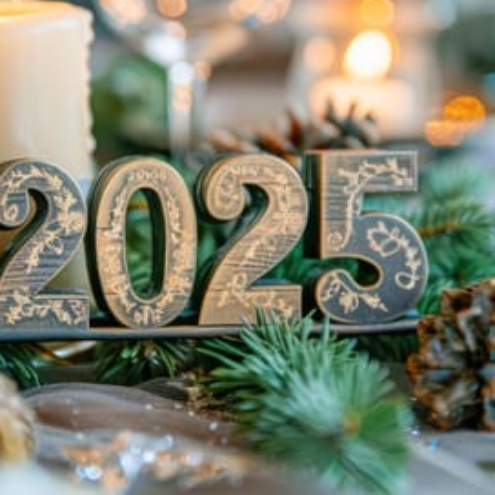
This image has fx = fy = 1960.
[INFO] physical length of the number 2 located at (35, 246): 5.7 cm.
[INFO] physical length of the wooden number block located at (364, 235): 6.1 cm.
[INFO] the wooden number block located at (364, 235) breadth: 3.6 cm.
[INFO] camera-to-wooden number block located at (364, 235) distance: 69.2 cm.
